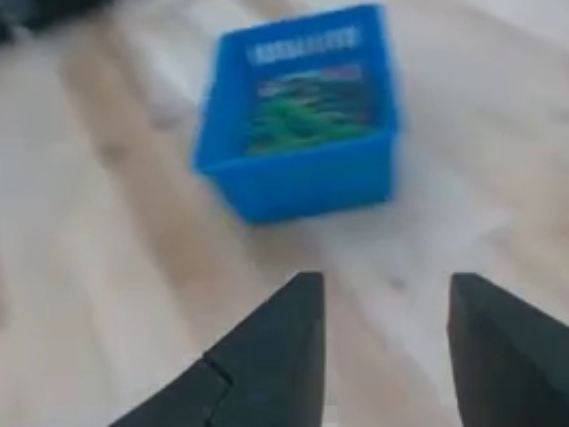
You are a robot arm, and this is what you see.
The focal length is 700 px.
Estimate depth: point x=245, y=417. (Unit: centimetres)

Roughly 6.4 centimetres.

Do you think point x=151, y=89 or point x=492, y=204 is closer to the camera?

Point x=492, y=204.

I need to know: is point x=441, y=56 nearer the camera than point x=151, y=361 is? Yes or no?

No.

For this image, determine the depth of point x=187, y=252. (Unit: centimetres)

Roughly 41.8 centimetres.

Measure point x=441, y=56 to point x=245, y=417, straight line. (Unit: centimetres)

Roughly 47.3 centimetres.

